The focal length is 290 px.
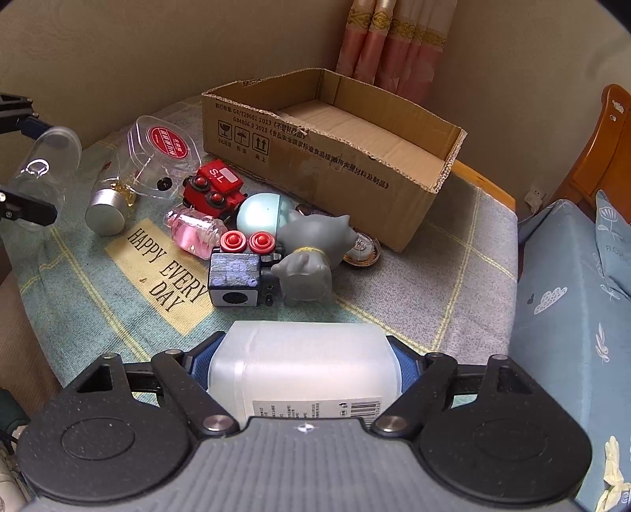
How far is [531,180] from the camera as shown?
3.332ft

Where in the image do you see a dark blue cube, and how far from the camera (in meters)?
(235, 276), 0.188 meters

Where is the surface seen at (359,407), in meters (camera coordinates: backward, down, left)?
(-0.092, 0.047, -0.018)

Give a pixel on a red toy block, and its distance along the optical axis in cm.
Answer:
(215,185), 23.4 cm

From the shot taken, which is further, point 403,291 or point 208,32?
point 208,32

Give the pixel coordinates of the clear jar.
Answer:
[47, 158]

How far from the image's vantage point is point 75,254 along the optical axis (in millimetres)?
204

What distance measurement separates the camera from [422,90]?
0.868 meters

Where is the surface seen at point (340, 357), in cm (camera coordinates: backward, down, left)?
(-10.4, 3.2, -1.2)

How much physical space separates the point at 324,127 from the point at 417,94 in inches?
30.31

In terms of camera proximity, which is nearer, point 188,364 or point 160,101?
point 188,364

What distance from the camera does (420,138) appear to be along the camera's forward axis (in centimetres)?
38.9

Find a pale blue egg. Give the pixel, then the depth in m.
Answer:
(258, 217), 0.234 m

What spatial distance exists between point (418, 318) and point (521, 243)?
1.155m

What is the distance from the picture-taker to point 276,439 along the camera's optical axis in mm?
53

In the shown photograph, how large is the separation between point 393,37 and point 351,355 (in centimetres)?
82.7

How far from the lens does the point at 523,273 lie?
0.867 meters

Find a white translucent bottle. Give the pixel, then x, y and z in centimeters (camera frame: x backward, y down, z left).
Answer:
(304,374), at (-9.8, 3.6, 0.1)

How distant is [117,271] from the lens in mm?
204

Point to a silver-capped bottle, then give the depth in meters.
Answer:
(107, 209), 0.200 meters

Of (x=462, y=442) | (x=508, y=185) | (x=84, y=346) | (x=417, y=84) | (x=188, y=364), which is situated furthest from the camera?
(x=508, y=185)

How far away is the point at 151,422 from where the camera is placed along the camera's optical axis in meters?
0.052

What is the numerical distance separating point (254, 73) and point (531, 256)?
3.554 ft
